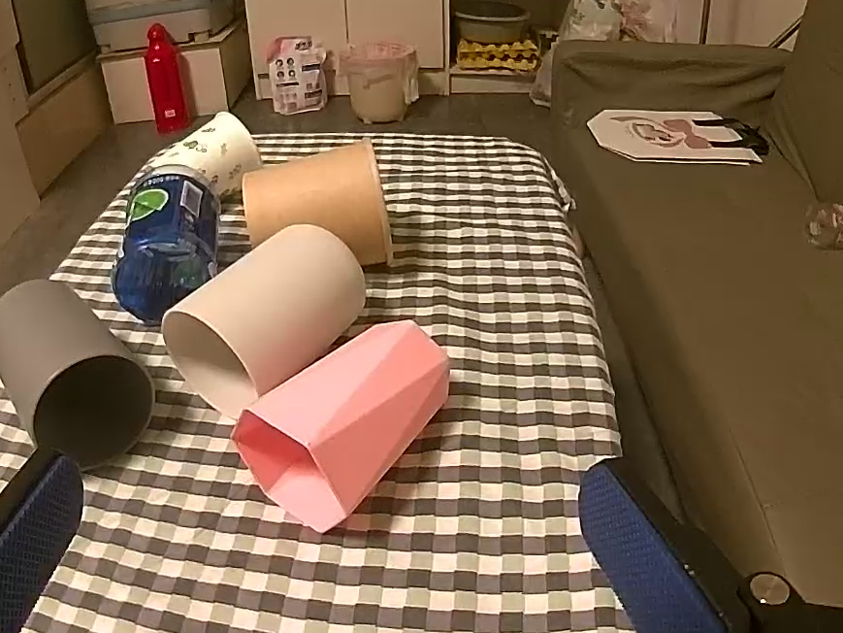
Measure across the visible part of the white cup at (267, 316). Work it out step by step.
True size ≈ 11.8 cm
Endpoints: (184, 378), (352, 254)
Apparent size = √((352 - 184)² + (378 - 254)²) = 209 px
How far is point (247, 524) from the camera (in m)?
0.26
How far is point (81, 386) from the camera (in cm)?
32.7
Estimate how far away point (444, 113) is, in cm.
191.6
